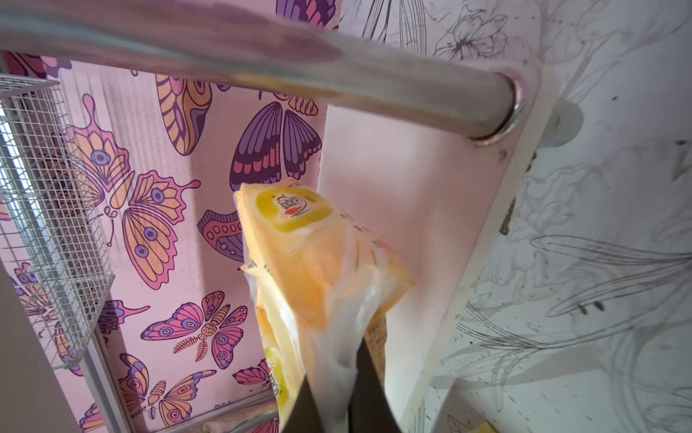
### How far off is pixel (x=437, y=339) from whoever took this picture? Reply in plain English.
Somewhere near 14.8 centimeters.

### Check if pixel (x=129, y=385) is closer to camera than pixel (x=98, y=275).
No.

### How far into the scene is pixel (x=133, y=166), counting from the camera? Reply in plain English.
37.4 centimeters or so.

